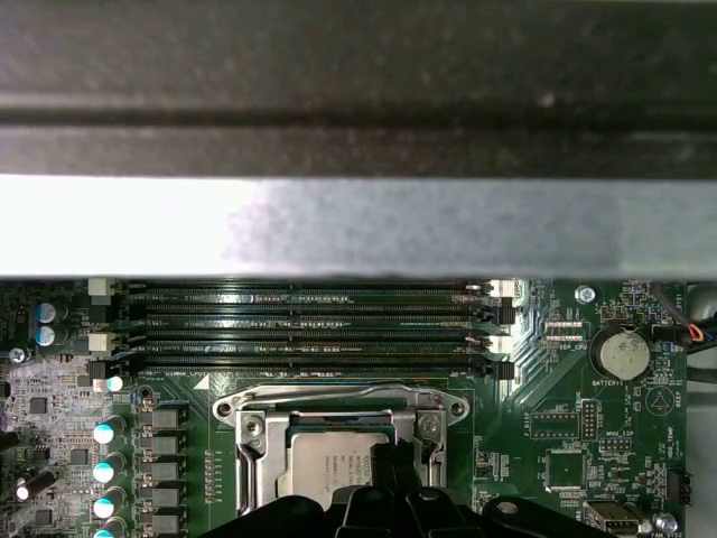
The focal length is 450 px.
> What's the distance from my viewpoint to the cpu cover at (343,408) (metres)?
Looks like 0.176 metres.
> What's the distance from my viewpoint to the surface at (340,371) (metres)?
Looks like 0.177 metres.
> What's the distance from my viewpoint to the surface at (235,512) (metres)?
Looks like 0.178 metres.
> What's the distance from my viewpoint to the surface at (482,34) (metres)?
Looks like 0.028 metres.
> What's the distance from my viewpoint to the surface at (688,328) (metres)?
Looks like 0.162 metres.
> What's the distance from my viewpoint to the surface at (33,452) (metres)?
Looks like 0.176 metres.
